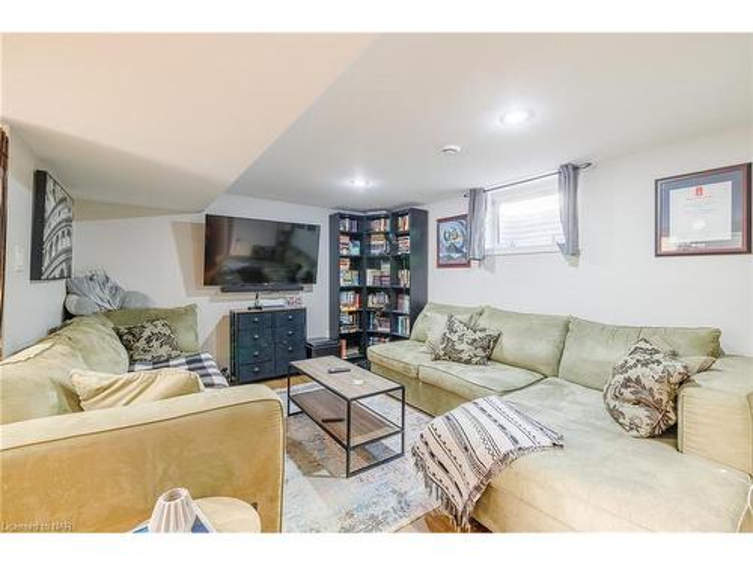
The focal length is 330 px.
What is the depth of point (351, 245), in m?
4.57
